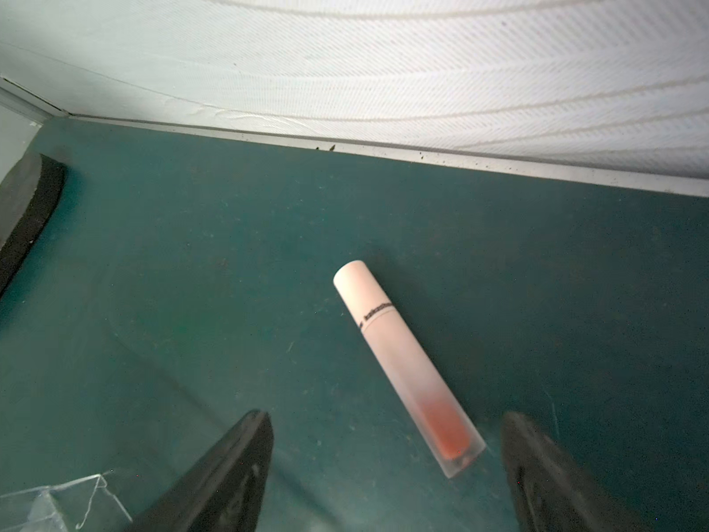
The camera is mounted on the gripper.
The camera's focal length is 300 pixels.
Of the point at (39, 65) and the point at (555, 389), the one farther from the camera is the point at (39, 65).
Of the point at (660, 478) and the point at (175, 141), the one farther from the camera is the point at (175, 141).
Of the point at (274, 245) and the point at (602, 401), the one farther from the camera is the point at (274, 245).
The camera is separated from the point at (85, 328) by 0.274 m.
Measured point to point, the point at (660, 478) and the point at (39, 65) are 0.569 m apart.
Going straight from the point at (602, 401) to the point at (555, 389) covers 0.015 m.
